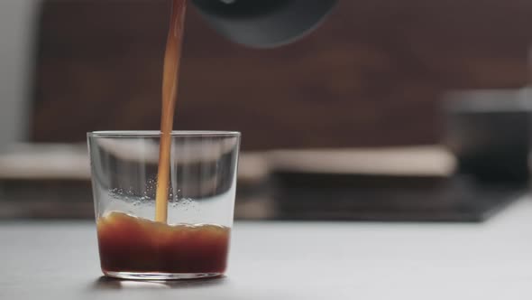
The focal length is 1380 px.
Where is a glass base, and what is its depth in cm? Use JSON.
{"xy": [160, 276], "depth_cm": 74.3}
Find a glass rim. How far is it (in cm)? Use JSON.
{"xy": [157, 134], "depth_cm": 74.5}
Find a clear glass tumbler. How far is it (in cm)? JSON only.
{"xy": [185, 203], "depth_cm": 74.5}
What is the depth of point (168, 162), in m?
0.747
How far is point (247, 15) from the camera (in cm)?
80.3
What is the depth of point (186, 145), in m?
0.745
